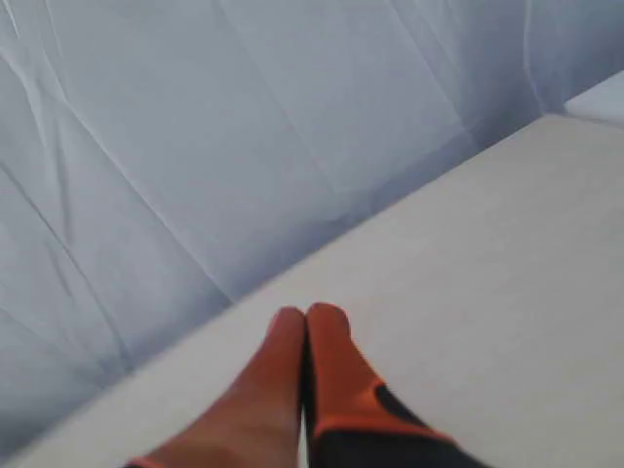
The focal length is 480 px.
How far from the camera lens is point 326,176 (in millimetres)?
709

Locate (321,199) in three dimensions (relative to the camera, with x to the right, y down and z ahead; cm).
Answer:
(1.6, -2.0, 72.1)

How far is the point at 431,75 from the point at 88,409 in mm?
717

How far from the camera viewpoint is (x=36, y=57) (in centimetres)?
57.7

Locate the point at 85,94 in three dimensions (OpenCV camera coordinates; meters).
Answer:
(-0.280, -0.148, 0.603)

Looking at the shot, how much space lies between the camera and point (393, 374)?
42.6 cm

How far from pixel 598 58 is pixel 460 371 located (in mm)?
583

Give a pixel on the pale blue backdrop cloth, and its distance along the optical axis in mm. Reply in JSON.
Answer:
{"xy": [196, 127], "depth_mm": 644}

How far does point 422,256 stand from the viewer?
0.553 meters

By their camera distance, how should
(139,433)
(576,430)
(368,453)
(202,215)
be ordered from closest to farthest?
1. (368,453)
2. (576,430)
3. (139,433)
4. (202,215)

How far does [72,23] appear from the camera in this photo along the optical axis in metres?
0.572

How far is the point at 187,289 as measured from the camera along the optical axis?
0.733m

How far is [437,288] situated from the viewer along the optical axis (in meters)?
0.491

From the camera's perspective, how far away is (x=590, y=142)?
550mm

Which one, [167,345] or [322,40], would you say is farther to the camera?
[167,345]

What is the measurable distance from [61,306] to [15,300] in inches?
2.41

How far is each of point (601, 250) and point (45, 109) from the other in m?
0.624

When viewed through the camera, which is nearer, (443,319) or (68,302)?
(443,319)
